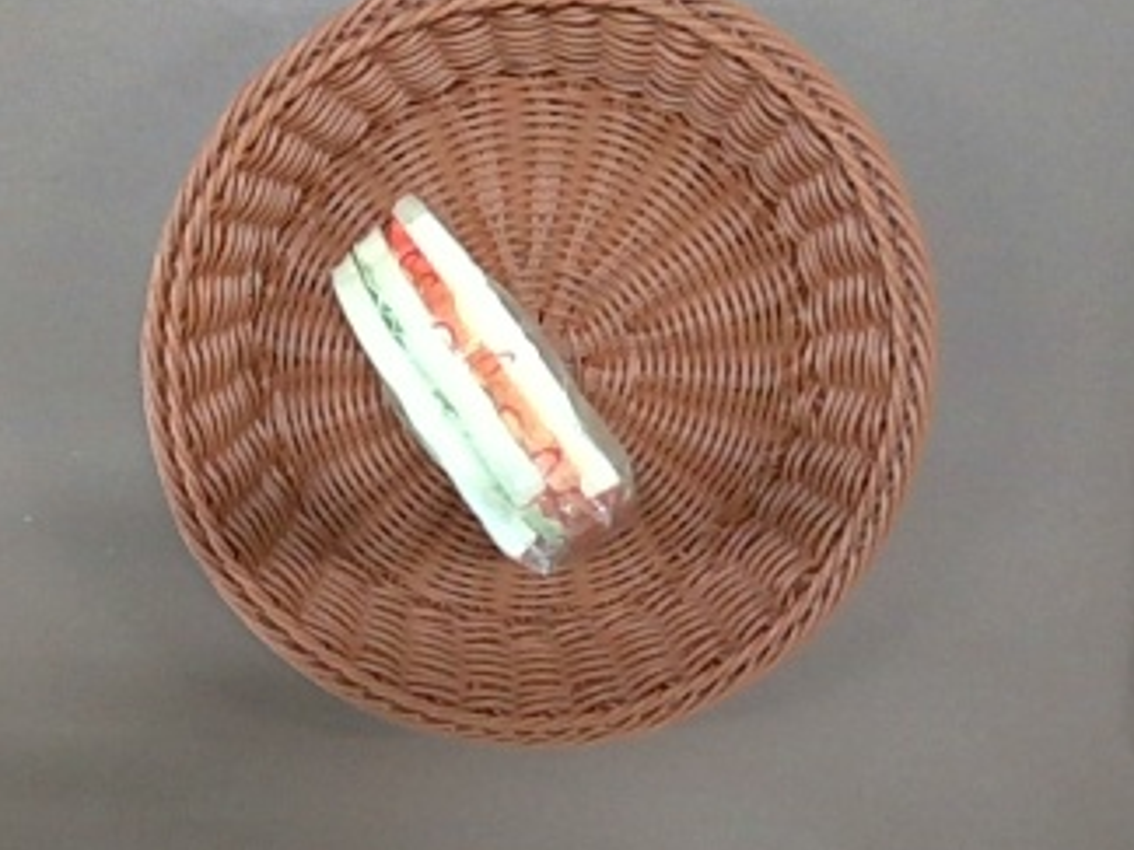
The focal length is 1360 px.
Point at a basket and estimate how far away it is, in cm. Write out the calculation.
Pixel: (267, 323)
Edge pixels: (141, 349), (932, 349)
Span in the image = 932 - 141 = 791 px
True span ~ 29.0 cm
Depth = focal length * true span / span in the image = 1360 * 29.0 / 791 = 49.9 cm
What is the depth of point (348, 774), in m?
0.60
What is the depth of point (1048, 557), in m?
0.58
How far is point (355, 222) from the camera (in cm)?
52.7
